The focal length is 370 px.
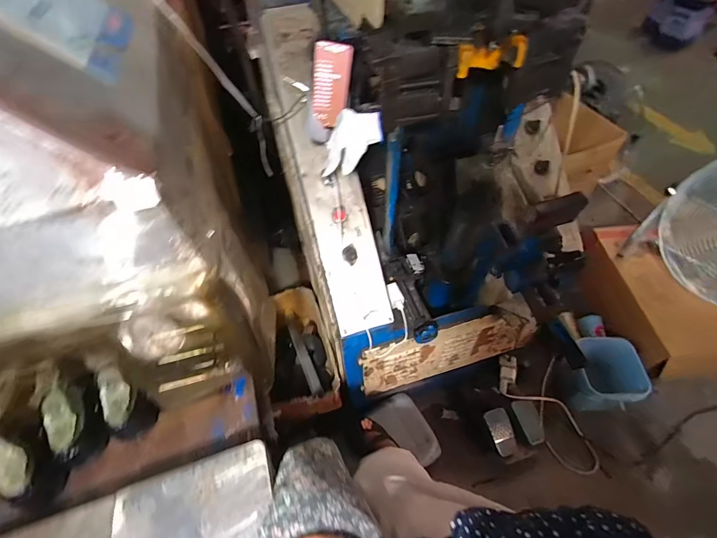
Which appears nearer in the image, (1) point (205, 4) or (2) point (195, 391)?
(2) point (195, 391)

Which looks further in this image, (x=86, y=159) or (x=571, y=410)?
(x=571, y=410)

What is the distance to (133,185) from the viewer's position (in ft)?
1.105

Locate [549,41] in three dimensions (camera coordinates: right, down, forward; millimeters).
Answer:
(341, -405, 660)

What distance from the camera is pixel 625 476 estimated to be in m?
1.299

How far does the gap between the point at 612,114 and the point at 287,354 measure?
2414 millimetres

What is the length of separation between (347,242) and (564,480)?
1.160 meters

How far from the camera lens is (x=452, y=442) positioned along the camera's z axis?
1274 millimetres

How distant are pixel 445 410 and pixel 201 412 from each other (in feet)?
3.277

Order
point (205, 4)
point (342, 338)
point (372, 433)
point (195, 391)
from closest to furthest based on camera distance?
point (195, 391) < point (342, 338) < point (372, 433) < point (205, 4)

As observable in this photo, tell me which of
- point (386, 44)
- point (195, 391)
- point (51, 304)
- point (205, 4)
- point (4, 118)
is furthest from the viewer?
point (205, 4)

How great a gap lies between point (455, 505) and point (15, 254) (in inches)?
26.50

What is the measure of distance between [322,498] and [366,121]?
576 millimetres

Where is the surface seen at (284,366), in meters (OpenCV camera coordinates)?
(-0.241, 0.318, 1.220)

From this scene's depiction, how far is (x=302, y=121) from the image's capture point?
2.673 feet

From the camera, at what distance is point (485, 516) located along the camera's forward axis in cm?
44.7

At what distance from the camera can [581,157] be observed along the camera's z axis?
117.7cm

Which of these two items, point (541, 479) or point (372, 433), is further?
point (541, 479)

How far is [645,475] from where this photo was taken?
128.6 centimetres

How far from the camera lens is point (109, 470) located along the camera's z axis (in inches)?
25.35

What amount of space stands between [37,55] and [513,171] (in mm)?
828

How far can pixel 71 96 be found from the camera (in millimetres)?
337

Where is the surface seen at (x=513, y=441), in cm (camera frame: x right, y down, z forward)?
(51.2, 56.9, 123.0)
